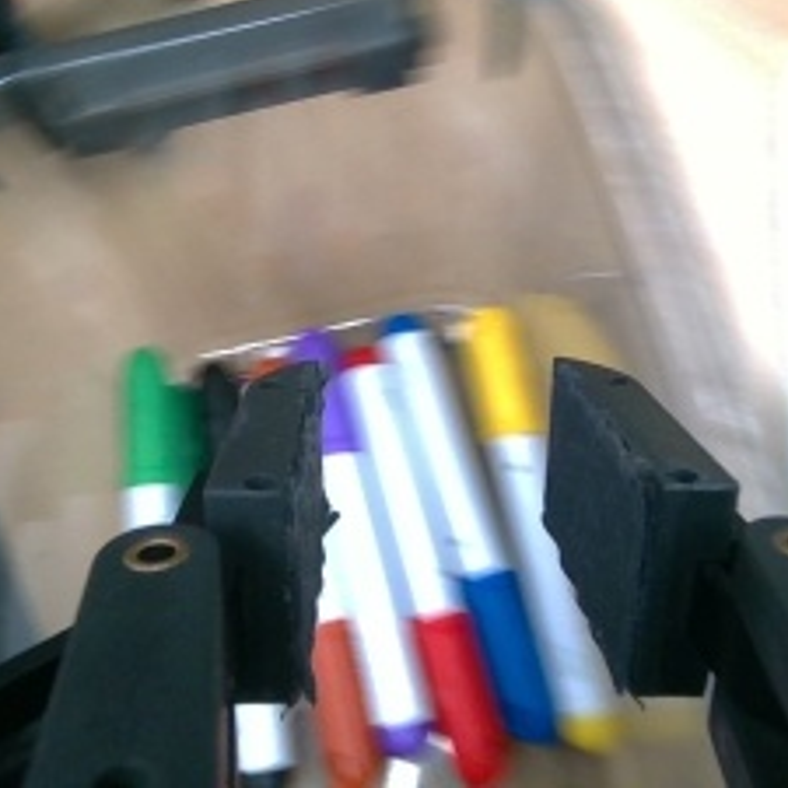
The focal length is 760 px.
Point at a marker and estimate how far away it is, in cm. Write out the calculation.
Location: (415, 355)
Edges: (398, 315), (538, 741)
Size in pixels = √((538 - 398)² + (741 - 315)²) = 448 px
Physical size ≈ 13.5 cm
Depth = focal length · physical size / size in pixels = 760 · 13.5 / 448 = 22.9 cm
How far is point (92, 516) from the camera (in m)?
0.265
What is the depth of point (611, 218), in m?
0.141
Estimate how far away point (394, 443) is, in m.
0.239
